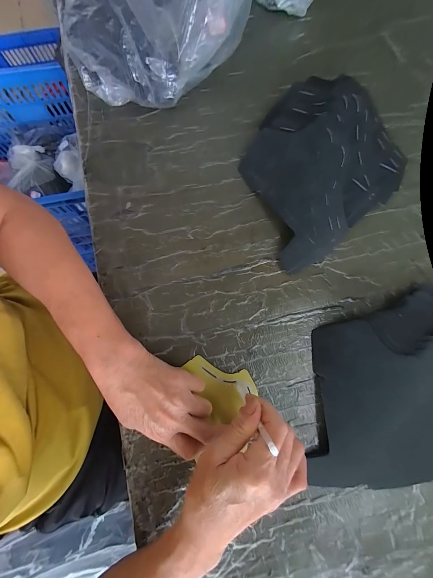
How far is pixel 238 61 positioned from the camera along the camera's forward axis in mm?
377

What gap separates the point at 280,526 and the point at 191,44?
569 millimetres

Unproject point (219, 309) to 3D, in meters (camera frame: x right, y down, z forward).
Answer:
(0.004, 0.026, 0.308)

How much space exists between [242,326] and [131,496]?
0.730 feet

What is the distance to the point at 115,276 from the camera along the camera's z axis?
31.0 cm

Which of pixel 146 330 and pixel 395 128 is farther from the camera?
pixel 395 128

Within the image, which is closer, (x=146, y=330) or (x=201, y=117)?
(x=146, y=330)

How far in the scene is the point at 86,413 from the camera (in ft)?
0.972

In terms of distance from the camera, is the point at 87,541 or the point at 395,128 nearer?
the point at 395,128

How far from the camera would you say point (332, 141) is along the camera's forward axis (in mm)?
306

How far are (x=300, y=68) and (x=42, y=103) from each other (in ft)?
2.379

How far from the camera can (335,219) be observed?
310mm

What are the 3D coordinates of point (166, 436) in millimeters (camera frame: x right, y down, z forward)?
(-50, 146, 236)

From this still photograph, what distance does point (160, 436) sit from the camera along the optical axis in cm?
23.6

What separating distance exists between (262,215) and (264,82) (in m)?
0.227

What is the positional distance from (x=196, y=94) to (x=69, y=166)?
397 mm

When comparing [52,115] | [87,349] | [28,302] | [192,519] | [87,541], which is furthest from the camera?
[52,115]

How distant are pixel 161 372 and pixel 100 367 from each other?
0.191ft

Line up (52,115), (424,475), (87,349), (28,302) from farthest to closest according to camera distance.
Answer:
(52,115) → (28,302) → (424,475) → (87,349)

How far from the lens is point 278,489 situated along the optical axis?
0.186 meters

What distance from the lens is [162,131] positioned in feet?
1.153

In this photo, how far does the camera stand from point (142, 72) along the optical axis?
0.314 metres

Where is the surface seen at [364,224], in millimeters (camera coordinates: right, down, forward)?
(207, -91, 332)
